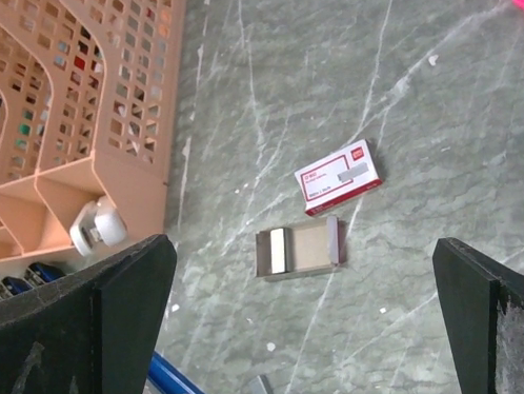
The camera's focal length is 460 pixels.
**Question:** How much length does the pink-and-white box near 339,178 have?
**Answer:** 0.064 meters

